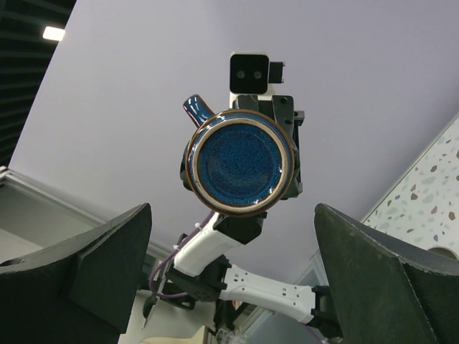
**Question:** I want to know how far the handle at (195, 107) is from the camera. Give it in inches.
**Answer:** 7.3 in

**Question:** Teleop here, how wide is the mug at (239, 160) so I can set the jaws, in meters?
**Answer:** 0.057 m

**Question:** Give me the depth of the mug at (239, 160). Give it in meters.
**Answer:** 0.149 m

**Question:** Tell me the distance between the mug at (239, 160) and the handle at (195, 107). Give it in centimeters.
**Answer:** 6.0 cm

